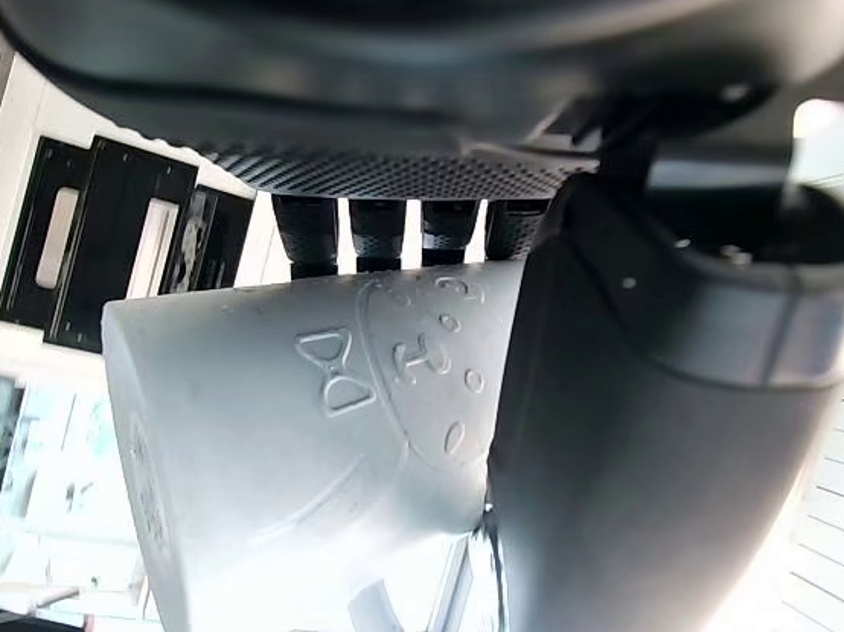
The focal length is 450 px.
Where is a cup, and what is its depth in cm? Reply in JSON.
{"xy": [305, 422], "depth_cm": 8.2}
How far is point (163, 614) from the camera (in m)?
0.086
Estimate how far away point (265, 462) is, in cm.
7.8
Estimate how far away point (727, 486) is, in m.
0.054
